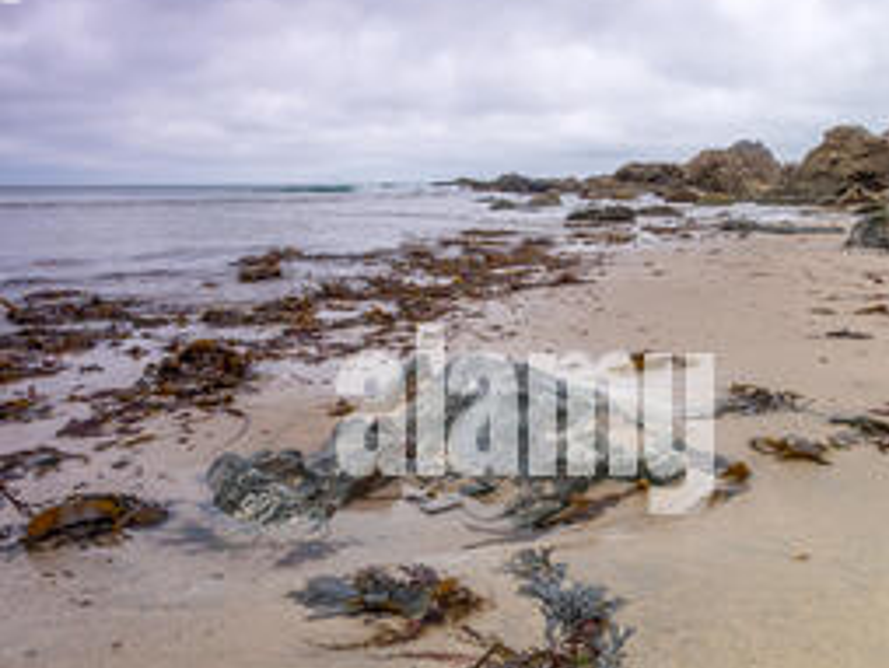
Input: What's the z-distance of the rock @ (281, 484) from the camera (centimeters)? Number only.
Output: 240
